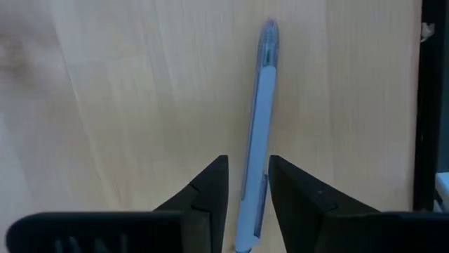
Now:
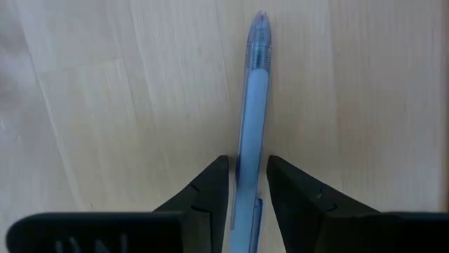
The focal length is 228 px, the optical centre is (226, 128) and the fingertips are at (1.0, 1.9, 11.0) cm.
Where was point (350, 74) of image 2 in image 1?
[340, 73]
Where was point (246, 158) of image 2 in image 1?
[256, 143]
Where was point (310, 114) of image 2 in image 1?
[307, 106]
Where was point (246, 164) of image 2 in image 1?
[256, 146]
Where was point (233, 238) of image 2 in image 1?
[244, 208]
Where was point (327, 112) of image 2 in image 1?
[321, 105]
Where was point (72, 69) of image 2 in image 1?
[100, 63]
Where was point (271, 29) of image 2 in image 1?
[279, 33]
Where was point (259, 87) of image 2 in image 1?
[269, 82]
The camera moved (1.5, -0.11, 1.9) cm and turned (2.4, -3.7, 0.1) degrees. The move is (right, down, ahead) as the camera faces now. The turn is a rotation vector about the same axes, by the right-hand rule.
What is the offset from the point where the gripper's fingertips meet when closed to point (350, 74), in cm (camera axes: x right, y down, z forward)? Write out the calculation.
Match in image 1: (340, 73)
Lens distortion: small
With the camera's turn undone = (340, 73) rotated by (-2.4, 3.7, -0.1) degrees = (358, 81)
Disparity in x = 358 - 350 = 8 px, too small to triangulate
Depth by eye ≈ 10.1 cm
Right of the camera = (x - centre x) · depth / focal length = (350 - 226) · 10.1 / 228 = 5.5 cm
Down from the camera = (y - centre y) · depth / focal length = (74 - 128) · 10.1 / 228 = -2.4 cm
Offset = (right, down, depth) - fingertips = (5.5, -2.4, 10.1) - (1.0, 1.9, 11.0) = (4.5, -4.3, -0.9) cm
Is that point where the fingertips would close? no
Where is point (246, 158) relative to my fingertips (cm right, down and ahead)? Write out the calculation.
Match in image 1: (256, 143)
Lens distortion: small
With the camera's turn undone = (256, 143) rotated by (-2.4, 3.7, -0.1) degrees = (271, 153)
Disparity in x = 271 - 246 = 25 px
Pixels from centre = 271 - 226 = 45 px
Depth = (focal length · move right - pixels from centre · move ahead) / disparity = (228 · 1.5 - 45 · 1.9) / 25 = (342 - 85.5) / 25 = 256.5 / 25 = 10.3 cm
Right of the camera = (x - centre x) · depth / focal length = (246 - 226) · 10.3 / 228 = 0.9 cm
Down from the camera = (y - centre y) · depth / focal length = (158 - 128) · 10.3 / 228 = 1.4 cm
Offset = (right, down, depth) - fingertips = (0.9, 1.4, 10.3) - (1.0, 1.9, 11.0) = (-0.1, -0.5, -0.7) cm
Is that point where the fingertips would close? yes
